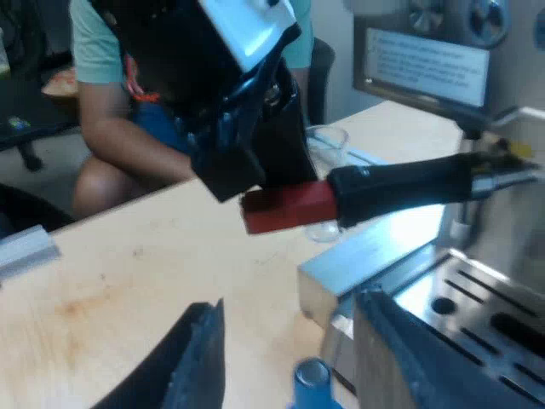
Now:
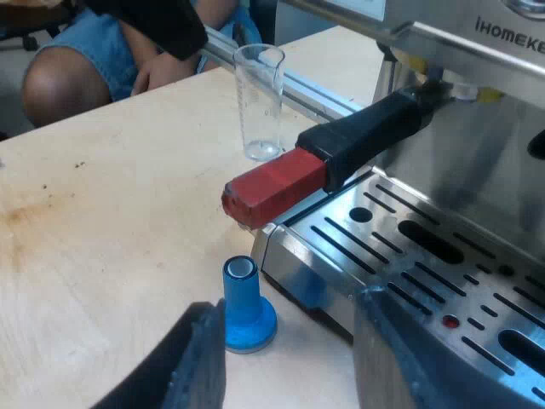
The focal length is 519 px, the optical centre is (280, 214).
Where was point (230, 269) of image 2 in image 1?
[301, 376]
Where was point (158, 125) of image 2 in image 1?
[215, 208]
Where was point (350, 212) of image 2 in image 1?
[432, 304]
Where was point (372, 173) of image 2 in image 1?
[451, 256]
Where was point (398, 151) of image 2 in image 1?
[481, 231]
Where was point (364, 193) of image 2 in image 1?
[446, 281]
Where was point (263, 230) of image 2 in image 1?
[332, 323]
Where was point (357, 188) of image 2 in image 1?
[436, 275]
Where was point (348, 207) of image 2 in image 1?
[429, 297]
